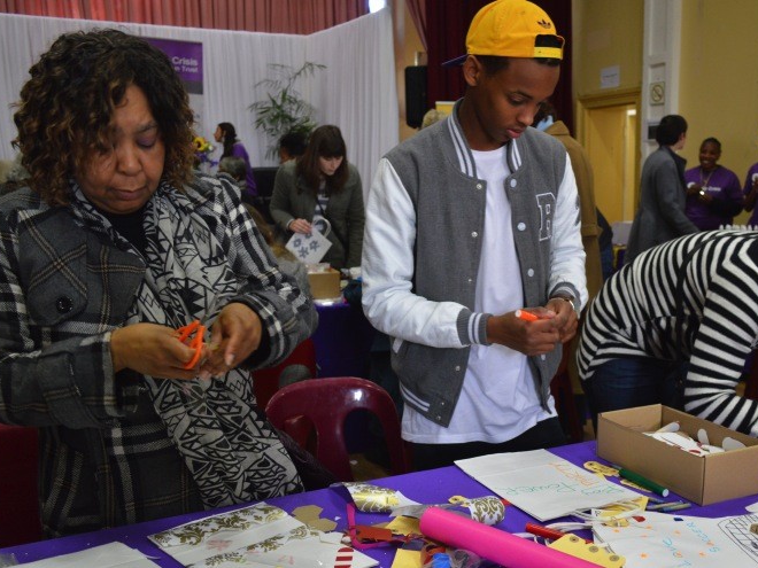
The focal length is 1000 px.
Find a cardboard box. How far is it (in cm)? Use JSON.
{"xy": [683, 464], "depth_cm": 155.2}
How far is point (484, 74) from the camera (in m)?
1.748
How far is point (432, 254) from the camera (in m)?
1.751
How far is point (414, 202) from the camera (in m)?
1.753
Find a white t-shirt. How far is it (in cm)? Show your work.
Position in the image: (494, 363)
Edge pixels: (482, 441), (503, 147)
Size in the image = √((503 − 482)² + (441 − 147)²) = 295 px
True size ≈ 52.8 cm
Distance from the camera = focal length × true size ÷ size in the image = 1000 × 52.8 ÷ 295 = 179.0 cm
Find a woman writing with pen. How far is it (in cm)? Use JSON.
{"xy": [736, 314], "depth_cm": 174.0}
